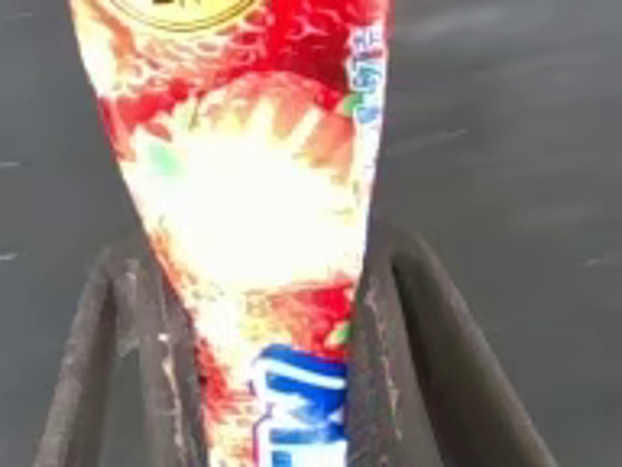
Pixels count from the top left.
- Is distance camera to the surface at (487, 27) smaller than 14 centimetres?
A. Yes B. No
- B. No
